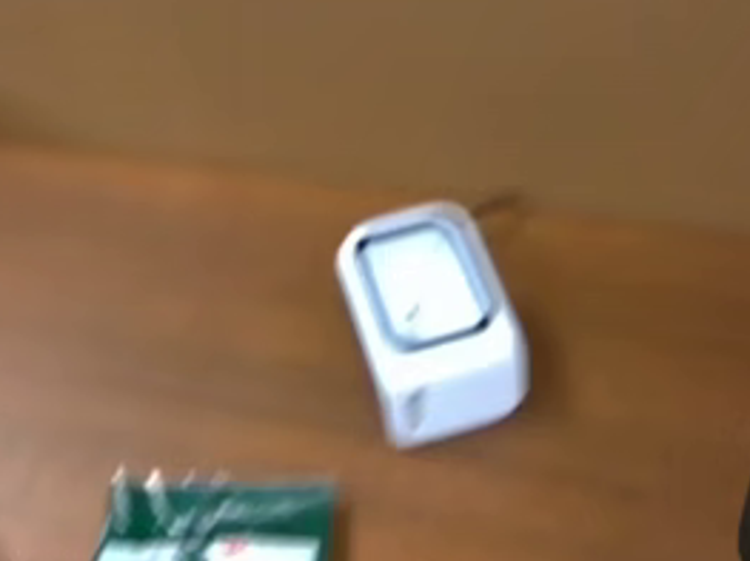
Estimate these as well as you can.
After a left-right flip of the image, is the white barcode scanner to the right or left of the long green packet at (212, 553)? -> Left
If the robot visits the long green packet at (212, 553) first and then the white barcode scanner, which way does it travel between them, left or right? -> Right
